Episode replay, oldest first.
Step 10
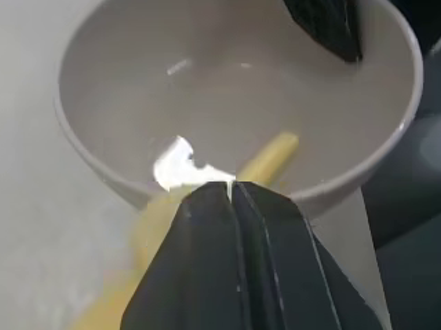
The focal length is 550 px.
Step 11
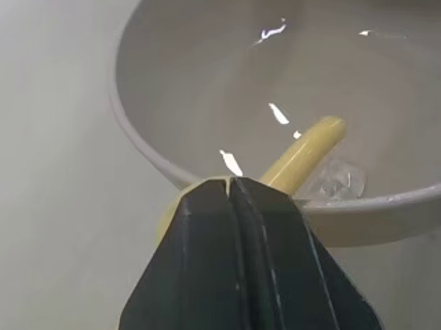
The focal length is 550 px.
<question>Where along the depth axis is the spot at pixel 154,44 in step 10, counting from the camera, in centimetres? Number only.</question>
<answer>24.8</answer>
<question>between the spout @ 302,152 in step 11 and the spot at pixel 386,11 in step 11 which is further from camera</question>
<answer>spot at pixel 386,11 in step 11</answer>
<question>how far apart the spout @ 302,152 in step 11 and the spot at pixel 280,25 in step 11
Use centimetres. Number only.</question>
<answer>9.9</answer>
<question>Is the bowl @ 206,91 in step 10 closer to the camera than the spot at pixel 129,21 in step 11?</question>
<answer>no</answer>
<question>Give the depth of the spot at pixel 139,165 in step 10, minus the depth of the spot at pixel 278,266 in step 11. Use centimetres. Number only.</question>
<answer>15.8</answer>
